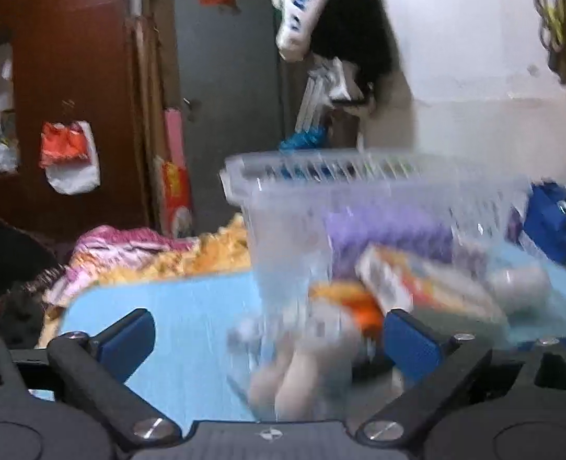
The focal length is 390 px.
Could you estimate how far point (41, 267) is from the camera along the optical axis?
112.5 cm

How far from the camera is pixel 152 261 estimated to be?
120.5cm

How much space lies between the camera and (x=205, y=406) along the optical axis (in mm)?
242

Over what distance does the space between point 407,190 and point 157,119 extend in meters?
2.62

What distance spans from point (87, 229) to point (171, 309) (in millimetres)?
2253

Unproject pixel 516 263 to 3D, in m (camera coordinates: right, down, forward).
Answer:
(0.306, 0.045, 0.443)

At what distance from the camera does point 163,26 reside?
249.0 centimetres

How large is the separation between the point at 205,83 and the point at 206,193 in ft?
2.62

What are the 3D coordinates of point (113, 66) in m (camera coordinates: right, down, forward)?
(-1.045, -1.012, 2.095)

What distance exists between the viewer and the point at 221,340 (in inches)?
12.63

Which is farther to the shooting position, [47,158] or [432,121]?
[47,158]

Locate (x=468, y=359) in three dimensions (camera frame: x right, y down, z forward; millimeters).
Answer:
(45, 31, 83)

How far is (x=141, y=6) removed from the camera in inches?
97.08

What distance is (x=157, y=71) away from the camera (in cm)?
256.0

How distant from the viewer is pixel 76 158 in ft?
6.94

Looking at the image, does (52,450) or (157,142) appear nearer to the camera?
(52,450)

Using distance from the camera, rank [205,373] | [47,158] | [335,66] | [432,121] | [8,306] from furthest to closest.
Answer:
[47,158] → [335,66] → [432,121] → [8,306] → [205,373]

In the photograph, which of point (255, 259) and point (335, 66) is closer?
point (255, 259)

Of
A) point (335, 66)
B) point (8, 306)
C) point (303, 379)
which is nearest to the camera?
point (303, 379)

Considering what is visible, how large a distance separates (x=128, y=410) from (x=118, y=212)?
2507 millimetres

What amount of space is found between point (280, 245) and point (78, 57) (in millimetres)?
2376

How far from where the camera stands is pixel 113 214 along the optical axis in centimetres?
233.6

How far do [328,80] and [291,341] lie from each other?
181.8cm
